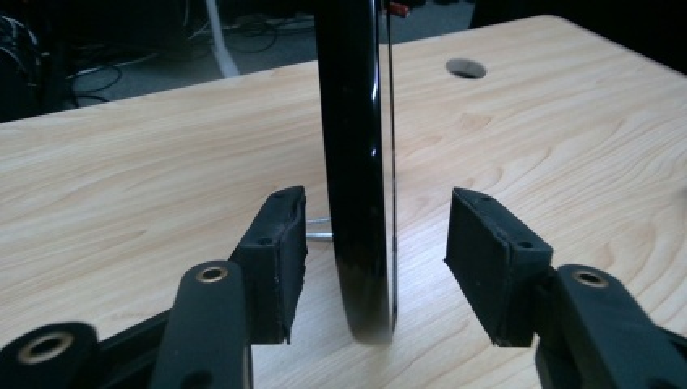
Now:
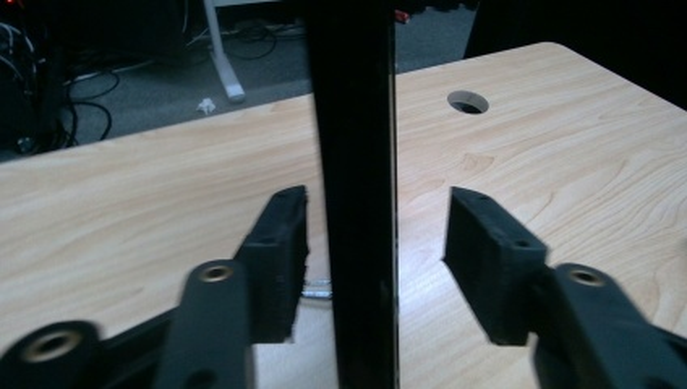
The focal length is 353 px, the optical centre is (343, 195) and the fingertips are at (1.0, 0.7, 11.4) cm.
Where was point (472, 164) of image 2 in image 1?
[469, 123]
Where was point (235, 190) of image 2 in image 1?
[236, 145]
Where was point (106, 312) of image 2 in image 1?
[110, 250]
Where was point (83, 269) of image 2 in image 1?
[87, 214]
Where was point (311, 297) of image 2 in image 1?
[313, 238]
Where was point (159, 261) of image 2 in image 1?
[161, 207]
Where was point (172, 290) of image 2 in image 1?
[174, 233]
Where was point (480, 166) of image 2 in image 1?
[477, 124]
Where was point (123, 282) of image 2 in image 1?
[127, 225]
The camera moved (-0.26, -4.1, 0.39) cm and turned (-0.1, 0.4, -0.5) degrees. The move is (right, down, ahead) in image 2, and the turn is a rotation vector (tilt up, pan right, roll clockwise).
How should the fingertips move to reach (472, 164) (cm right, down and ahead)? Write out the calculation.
Same point in image 1: (469, 123)
Lens distortion: small
With the camera's turn undone = (469, 123) rotated by (0.1, -0.4, 0.5) degrees = (467, 124)
Parallax in y = 124 - 164 = -40 px
Pixels from centre = 124 - 195 = -71 px
Depth = (focal length × move down - pixels from centre × move ahead) / parallax = (353 × (-4.1) - (-71) × 0.39) / (-40) = (-1447.3 - (-27.69)) / (-40) = -1419.61 / (-40) = 35.5 cm
Right of the camera = (x - centre x) × depth / focal length = (472 - 343) × 35.5 / 353 = 13.0 cm
Down from the camera = (y - centre y) × depth / focal length = (164 - 195) × 35.5 / 353 = -3.1 cm
From the fingertips = (right, down, depth) - fingertips = (13.0, -3.1, 35.5) - (1.0, 0.7, 11.4) = (12.0, -3.8, 24.1) cm
Is that point where the fingertips would close? no
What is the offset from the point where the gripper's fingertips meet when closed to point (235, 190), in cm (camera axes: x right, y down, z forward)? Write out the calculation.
Same point in image 1: (236, 145)
Lens distortion: small
With the camera's turn undone = (236, 145) rotated by (0.1, -0.4, 0.5) degrees = (234, 143)
Parallax in y = 143 - 190 = -47 px
Pixels from centre = 143 - 195 = -52 px
Depth = (focal length × move down - pixels from centre × move ahead) / parallax = (353 × (-4.1) - (-52) × 0.39) / (-47) = (-1447.3 - (-20.28)) / (-47) = -1427.02 / (-47) = 30.4 cm
Right of the camera = (x - centre x) × depth / focal length = (235 - 343) × 30.4 / 353 = -9.3 cm
Down from the camera = (y - centre y) × depth / focal length = (190 - 195) × 30.4 / 353 = -0.4 cm
From the fingertips = (right, down, depth) - fingertips = (-9.3, -0.4, 30.4) - (1.0, 0.7, 11.4) = (-10.3, -1.1, 19.0) cm
Is that point where the fingertips would close? no
